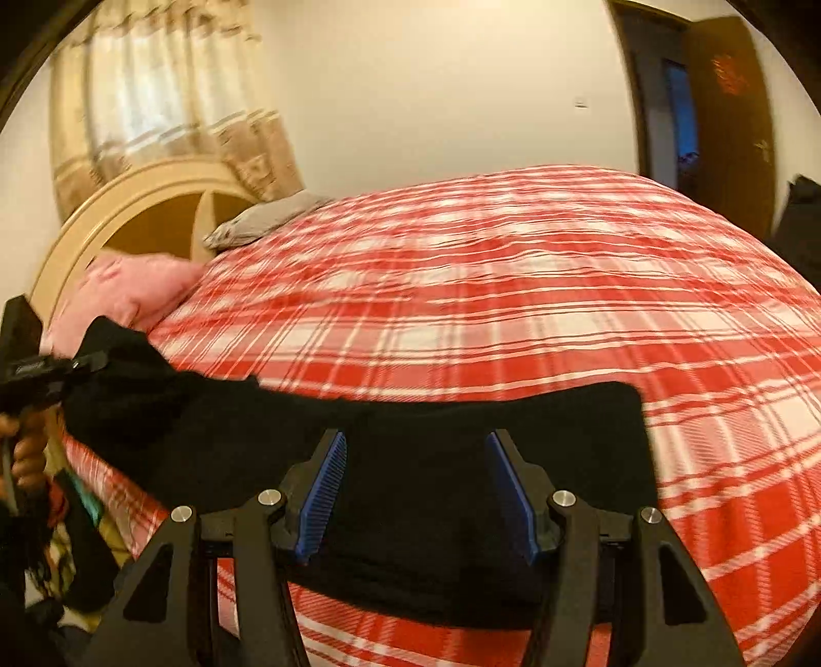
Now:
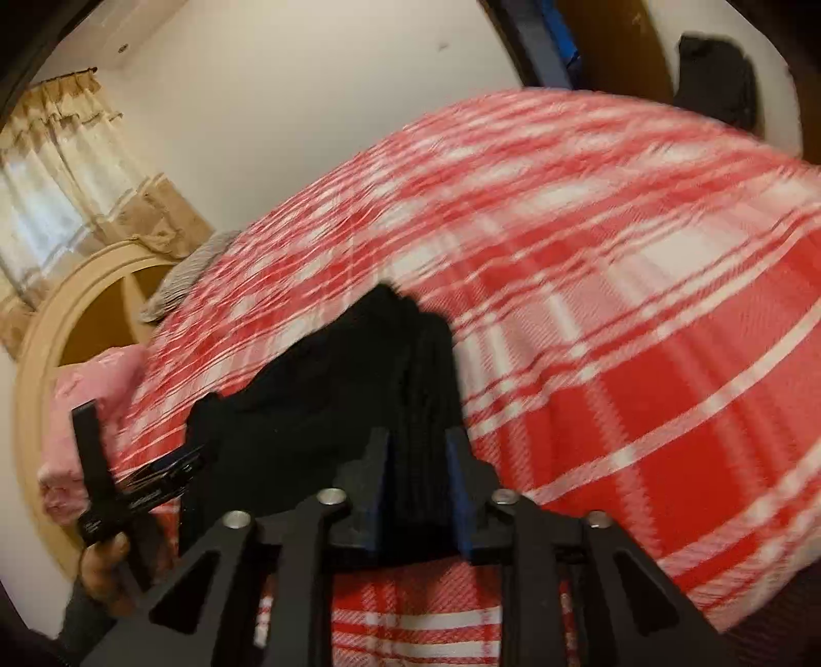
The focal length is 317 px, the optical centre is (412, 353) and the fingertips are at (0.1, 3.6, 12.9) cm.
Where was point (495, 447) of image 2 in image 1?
[683, 528]
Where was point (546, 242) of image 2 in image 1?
[706, 364]
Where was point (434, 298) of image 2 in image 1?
[613, 375]
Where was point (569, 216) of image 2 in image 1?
[719, 348]
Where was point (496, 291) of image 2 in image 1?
[674, 395]
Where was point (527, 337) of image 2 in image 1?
[705, 447]
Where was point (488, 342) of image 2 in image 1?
[673, 439]
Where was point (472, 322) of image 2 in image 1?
[655, 415]
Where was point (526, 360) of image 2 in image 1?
[705, 467]
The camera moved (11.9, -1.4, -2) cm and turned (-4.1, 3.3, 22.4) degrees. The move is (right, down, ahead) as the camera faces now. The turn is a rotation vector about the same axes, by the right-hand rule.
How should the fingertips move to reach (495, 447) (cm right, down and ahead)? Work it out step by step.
Match in image 1: (683, 528)
Lens distortion: too large to triangulate
Depth ~ 12.6 cm
Right of the camera ~ 3.5 cm
Down from the camera ~ 3.9 cm
From the fingertips = (right, down, depth) - fingertips = (3.5, 3.9, 12.6) - (0.1, 3.6, 12.9) = (3.4, 0.3, -0.3) cm
Between the fingers? maybe
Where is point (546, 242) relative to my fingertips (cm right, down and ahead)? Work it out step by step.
Match in image 1: (706, 364)
Lens distortion: too large to triangulate
Depth ~ 20.8 cm
Right of the camera ~ 9.8 cm
Down from the camera ~ -8.2 cm
From the fingertips = (right, down, depth) - fingertips = (9.8, -8.2, 20.8) - (0.1, 3.6, 12.9) = (9.7, -11.8, 7.9) cm
Between the fingers? no
